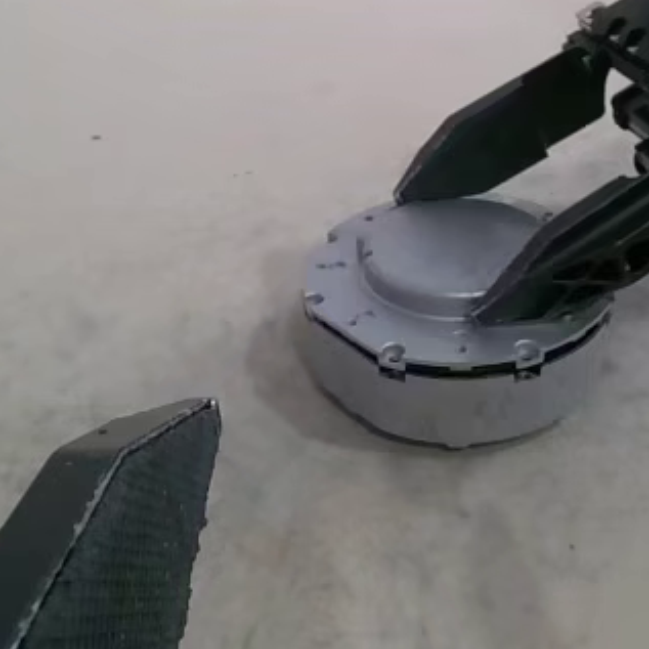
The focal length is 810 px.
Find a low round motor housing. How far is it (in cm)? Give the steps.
Pixel: (396, 349)
Endpoints: (308, 322), (607, 322)
Size in the image = 607 - 308 = 299 px
Actual size ≈ 8.0 cm
Distance = focal length * actual size / size in the image = 810 * 8.0 / 299 = 21.7 cm
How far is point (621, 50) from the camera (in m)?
0.209
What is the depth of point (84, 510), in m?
0.069
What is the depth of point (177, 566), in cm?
8.8
